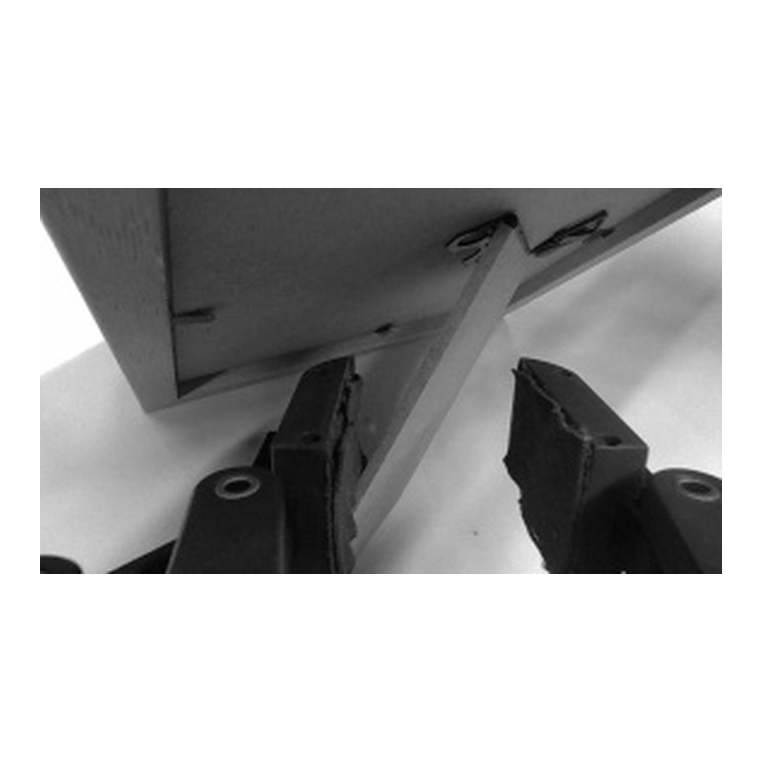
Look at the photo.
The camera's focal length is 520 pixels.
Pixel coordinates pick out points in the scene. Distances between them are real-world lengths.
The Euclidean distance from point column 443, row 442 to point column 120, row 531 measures 3 in.
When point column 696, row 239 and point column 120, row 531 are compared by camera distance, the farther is point column 696, row 239.
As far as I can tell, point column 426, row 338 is 7 in from the camera.
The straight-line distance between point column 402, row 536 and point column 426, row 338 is 3 in.
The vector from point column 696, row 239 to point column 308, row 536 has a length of 10 in.
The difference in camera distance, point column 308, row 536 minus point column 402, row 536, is -3 in.
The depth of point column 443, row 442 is 6 in.
